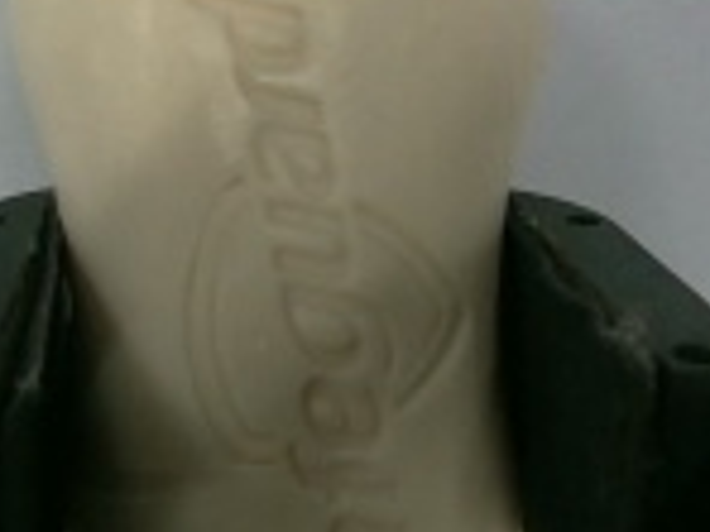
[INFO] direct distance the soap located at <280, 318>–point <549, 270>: 2.3 centimetres
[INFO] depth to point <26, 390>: 7.4 centimetres
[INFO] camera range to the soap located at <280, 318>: 8.4 centimetres
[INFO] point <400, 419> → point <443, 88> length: 2.8 centimetres
